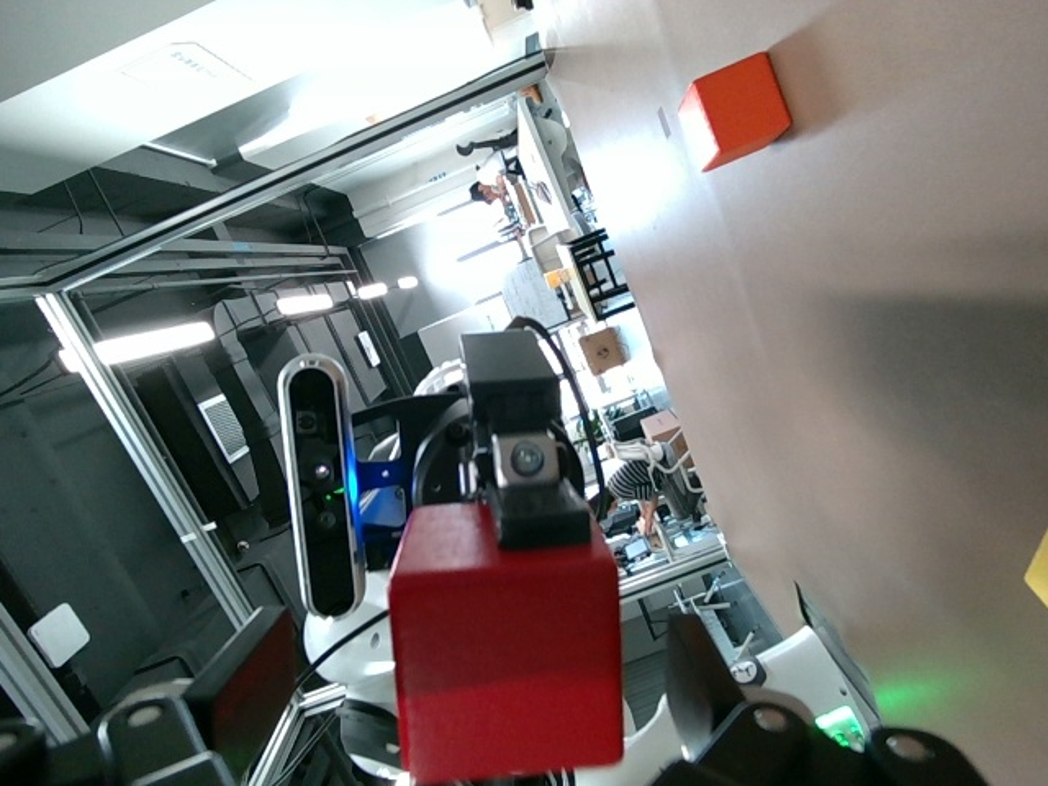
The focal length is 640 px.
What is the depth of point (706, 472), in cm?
125.6
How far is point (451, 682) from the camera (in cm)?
17.2
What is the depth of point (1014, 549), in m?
0.328
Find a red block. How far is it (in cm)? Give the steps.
Pixel: (508, 655)
Edges: (394, 647), (619, 631)
Size in pixels = sqrt((619 - 394)^2 + (647 - 631)^2) = 226 px
Physical size: about 6.1 cm
Distance = focal length * physical size / size in pixels = 640 * 6.1 / 226 = 17.3 cm
